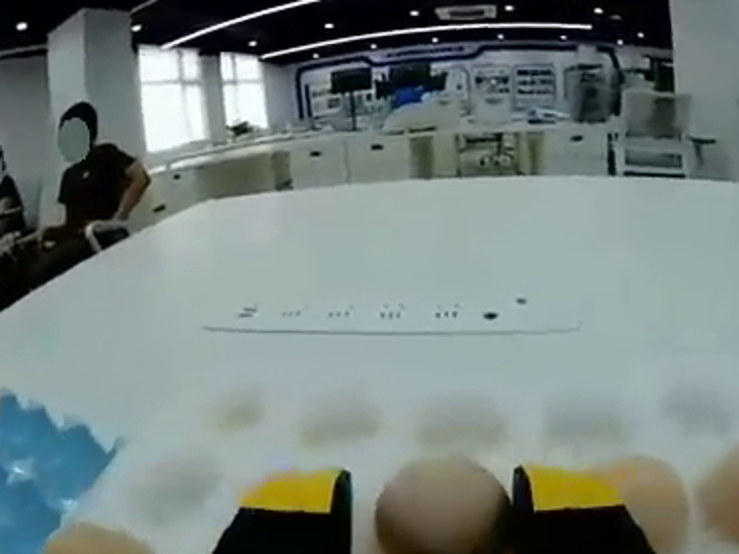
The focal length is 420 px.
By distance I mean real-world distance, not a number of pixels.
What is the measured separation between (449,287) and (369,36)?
5.891m

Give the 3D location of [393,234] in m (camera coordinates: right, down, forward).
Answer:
(0.029, -0.052, 0.515)

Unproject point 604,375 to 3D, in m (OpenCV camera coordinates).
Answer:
(0.132, 0.057, 0.208)

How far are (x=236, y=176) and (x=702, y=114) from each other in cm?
375.3

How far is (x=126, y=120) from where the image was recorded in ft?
12.087

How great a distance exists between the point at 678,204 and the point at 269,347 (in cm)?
60.8

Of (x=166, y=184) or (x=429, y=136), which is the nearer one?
(x=429, y=136)

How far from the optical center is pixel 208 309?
37.7 cm

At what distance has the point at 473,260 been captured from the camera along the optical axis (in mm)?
403

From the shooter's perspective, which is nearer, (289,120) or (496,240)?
(496,240)

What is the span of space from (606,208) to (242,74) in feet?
20.600

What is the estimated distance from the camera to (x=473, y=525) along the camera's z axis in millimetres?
95

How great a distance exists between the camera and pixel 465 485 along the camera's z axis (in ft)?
0.329

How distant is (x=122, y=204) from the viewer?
1.756 m

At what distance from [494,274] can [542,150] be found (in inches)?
86.86

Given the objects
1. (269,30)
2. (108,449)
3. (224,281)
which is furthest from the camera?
(269,30)

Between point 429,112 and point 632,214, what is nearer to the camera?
point 632,214

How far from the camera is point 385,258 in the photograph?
1.445 feet

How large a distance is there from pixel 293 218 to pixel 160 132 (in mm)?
5610

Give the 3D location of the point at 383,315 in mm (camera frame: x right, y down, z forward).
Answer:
(10, 30, 319)

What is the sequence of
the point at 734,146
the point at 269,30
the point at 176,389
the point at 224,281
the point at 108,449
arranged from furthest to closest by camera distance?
the point at 269,30 > the point at 734,146 > the point at 224,281 > the point at 176,389 > the point at 108,449

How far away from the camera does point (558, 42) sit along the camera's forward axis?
190.03 inches

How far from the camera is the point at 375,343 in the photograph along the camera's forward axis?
283mm
